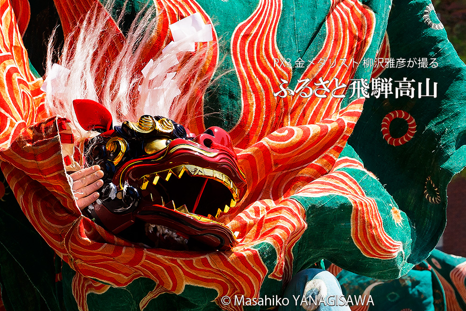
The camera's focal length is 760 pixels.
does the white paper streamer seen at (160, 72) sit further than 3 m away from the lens Nope.
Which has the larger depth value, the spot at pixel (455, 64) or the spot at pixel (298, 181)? spot at pixel (455, 64)
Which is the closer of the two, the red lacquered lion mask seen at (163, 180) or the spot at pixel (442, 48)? red lacquered lion mask seen at (163, 180)
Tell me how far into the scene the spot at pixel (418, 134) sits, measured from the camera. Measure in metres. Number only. 1.90
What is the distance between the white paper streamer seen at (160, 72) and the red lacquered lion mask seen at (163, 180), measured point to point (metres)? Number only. 0.25
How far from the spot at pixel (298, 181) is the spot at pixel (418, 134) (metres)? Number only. 0.50
